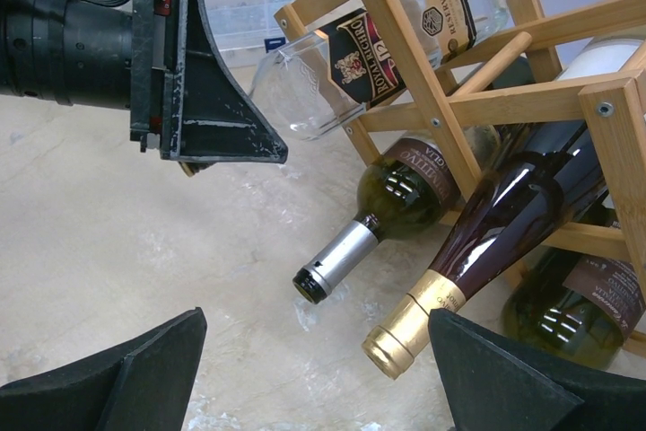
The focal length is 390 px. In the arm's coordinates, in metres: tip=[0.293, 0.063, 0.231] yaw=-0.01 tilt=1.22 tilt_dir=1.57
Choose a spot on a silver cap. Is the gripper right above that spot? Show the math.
Silver cap: pixel (344, 255)
Where the gripper would land: (325, 377)
Offset right in the image ≈ 0.017 m
Offset up in the image ≈ 0.077 m
Image right, in the arm's axes = (cos(yaw), sin(yaw)) = (cos(-0.01), sin(-0.01)) = (1.000, -0.010)
Image up, in the arm's axes = (-sin(yaw), cos(yaw)) = (0.010, 1.000)
Move = offset right × image right + offset up × image up = 0.017 × (1.000, -0.010) + 0.077 × (0.010, 1.000) = (0.018, 0.077) m
New position = tip + move = (0.293, 0.063) + (0.018, 0.077) = (0.311, 0.140) m
Length of the move = √(0.018² + 0.077²) = 0.079 m
Lined up (within 0.02 m)? 0.079 ≥ 0.02, so no
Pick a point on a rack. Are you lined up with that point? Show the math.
Rack: pixel (617, 117)
Where the gripper would land: (325, 377)
Offset right in the image ≈ 0.142 m
Offset up in the image ≈ 0.089 m
Image right, in the arm's axes = (cos(yaw), sin(yaw)) = (cos(-0.01), sin(-0.01)) = (1.000, -0.010)
Image up, in the arm's axes = (-sin(yaw), cos(yaw)) = (0.010, 1.000)
Move = offset right × image right + offset up × image up = 0.142 × (1.000, -0.010) + 0.089 × (0.010, 1.000) = (0.143, 0.088) m
New position = tip + move = (0.293, 0.063) + (0.143, 0.088) = (0.436, 0.151) m
Length of the move = √(0.143² + 0.088²) = 0.168 m
Lined up (within 0.02 m)? 0.168 ≥ 0.02, so no
